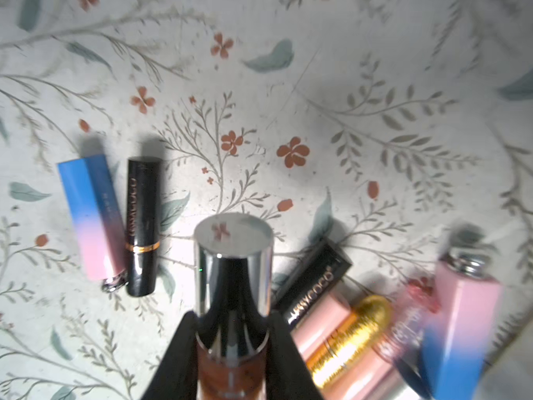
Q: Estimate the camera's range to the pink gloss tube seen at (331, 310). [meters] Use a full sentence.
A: The pink gloss tube seen at (331, 310) appears at a camera distance of 0.145 m.
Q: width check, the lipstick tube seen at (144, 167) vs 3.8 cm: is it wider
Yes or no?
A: No.
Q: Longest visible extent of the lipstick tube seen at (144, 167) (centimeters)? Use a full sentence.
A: The longest measurement of the lipstick tube seen at (144, 167) is around 7.6 cm.
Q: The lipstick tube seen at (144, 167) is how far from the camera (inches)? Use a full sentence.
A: In this image, the depth of the lipstick tube seen at (144, 167) is roughly 5.4 in.
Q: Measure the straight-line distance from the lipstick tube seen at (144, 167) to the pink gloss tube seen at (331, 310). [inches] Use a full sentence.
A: From the lipstick tube seen at (144, 167) to the pink gloss tube seen at (331, 310) it is 4.9 in.
